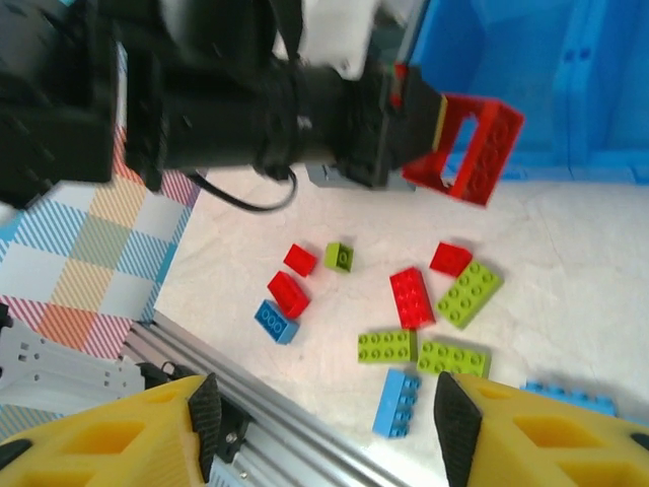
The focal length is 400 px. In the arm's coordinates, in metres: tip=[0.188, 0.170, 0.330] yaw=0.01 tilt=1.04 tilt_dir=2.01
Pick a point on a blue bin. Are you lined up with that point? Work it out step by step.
Blue bin: at (566, 61)
Going straight down, the gripper lands at: (554, 419)
Error right in the picture ≈ 0.083 m
Error up in the picture ≈ 0.246 m
Picture right, in the arm's axes = (cos(yaw), sin(yaw)) = (cos(0.01), sin(0.01)) = (1.000, 0.010)
Picture up, in the arm's axes = (-sin(yaw), cos(yaw)) = (-0.010, 1.000)
Move = error right * picture right + error up * picture up = 0.083 * (1.000, 0.010) + 0.246 * (-0.010, 1.000) = (0.081, 0.247) m
Target = tip + move = (0.188, 0.170) + (0.081, 0.247) = (0.269, 0.417) m
Distance to move = sqrt(0.081^2 + 0.247^2) = 0.260 m
Lined up (within 0.02 m)? 0.260 >= 0.02, so no
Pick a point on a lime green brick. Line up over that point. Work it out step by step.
Lime green brick: at (477, 284)
Going straight down, the gripper lands at: (554, 419)
Error right in the picture ≈ -0.037 m
Error up in the picture ≈ 0.121 m
Picture right, in the arm's axes = (cos(yaw), sin(yaw)) = (cos(0.01), sin(0.01)) = (1.000, 0.010)
Picture up, in the arm's axes = (-sin(yaw), cos(yaw)) = (-0.010, 1.000)
Move = error right * picture right + error up * picture up = -0.037 * (1.000, 0.010) + 0.121 * (-0.010, 1.000) = (-0.038, 0.121) m
Target = tip + move = (0.188, 0.170) + (-0.038, 0.121) = (0.150, 0.291) m
Distance to move = sqrt((-0.038)^2 + 0.121^2) = 0.127 m
Lined up already (within 0.02 m)? 0.127 >= 0.02, so no
